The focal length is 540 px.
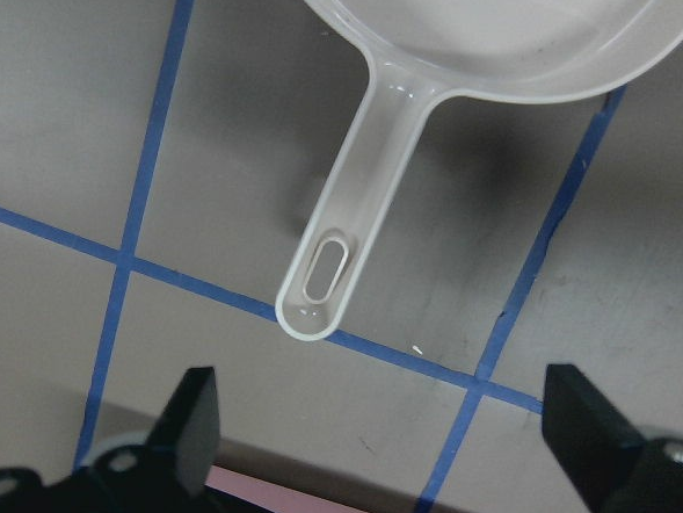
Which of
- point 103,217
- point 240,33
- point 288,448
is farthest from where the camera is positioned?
point 288,448

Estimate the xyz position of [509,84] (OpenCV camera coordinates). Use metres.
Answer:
(0.088, -0.091, 0.287)

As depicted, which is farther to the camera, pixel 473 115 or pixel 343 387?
pixel 343 387

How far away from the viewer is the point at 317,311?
0.32m

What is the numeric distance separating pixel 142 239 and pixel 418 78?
18.7 centimetres

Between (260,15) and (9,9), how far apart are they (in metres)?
0.14

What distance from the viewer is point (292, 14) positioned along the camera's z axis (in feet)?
0.96

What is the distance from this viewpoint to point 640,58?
0.846 feet

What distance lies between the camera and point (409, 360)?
336 mm

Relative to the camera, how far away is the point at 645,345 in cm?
32.5

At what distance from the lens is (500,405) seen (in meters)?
0.34

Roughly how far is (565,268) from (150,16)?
10.83 inches

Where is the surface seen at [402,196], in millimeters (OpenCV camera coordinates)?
(35, -34, 313)

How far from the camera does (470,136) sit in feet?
0.99

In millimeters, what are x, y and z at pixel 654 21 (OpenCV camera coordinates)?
(151, -113, 262)

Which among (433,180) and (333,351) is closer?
(433,180)

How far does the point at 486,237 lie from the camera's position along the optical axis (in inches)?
12.43

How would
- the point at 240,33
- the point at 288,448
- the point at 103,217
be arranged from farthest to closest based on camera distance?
1. the point at 288,448
2. the point at 103,217
3. the point at 240,33

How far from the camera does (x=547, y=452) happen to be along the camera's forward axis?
0.34 metres

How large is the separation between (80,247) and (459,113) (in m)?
0.24

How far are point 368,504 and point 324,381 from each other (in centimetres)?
9.3

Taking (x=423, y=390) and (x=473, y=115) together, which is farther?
(x=423, y=390)

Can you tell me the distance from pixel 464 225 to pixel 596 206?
2.92 inches
